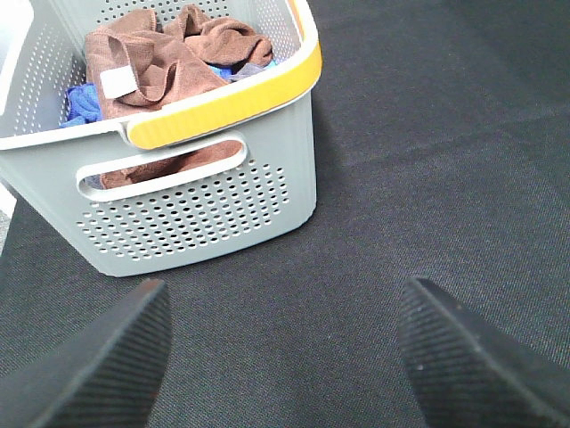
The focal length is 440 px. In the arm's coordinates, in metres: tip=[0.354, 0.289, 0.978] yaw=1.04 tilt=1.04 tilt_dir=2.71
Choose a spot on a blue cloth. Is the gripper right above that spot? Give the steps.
Blue cloth: pixel (81, 102)
Going straight down, the gripper lands: below the image
Offset right in the image: about -0.245 m
Offset up in the image: about 0.327 m
Image right, in the arm's axes = (cos(yaw), sin(yaw)) = (cos(1.04), sin(1.04)) = (0.506, 0.862)
Image up, in the arm's axes = (-sin(yaw), cos(yaw)) = (-0.862, 0.506)
Move = offset right * image right + offset up * image up = -0.245 * (0.506, 0.862) + 0.327 * (-0.862, 0.506) = (-0.406, -0.046) m
New position = tip + move = (0.354, 0.289) + (-0.406, -0.046) = (-0.052, 0.243) m
Length of the move = sqrt((-0.406)^2 + (-0.046)^2) = 0.409 m
Lined up (within 0.02 m)? 0.409 >= 0.02, so no
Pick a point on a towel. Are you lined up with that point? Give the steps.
Towel: pixel (134, 53)
Going straight down, the gripper lands: below the image
Offset right in the image: about -0.184 m
Offset up in the image: about 0.370 m
Image right, in the arm's axes = (cos(yaw), sin(yaw)) = (cos(1.04), sin(1.04)) = (0.506, 0.862)
Image up, in the arm's axes = (-sin(yaw), cos(yaw)) = (-0.862, 0.506)
Move = offset right * image right + offset up * image up = -0.184 * (0.506, 0.862) + 0.370 * (-0.862, 0.506) = (-0.412, 0.029) m
New position = tip + move = (0.354, 0.289) + (-0.412, 0.029) = (-0.058, 0.318) m
Length of the move = sqrt((-0.412)^2 + 0.029^2) = 0.413 m
Lined up (within 0.02 m)? 0.413 >= 0.02, so no
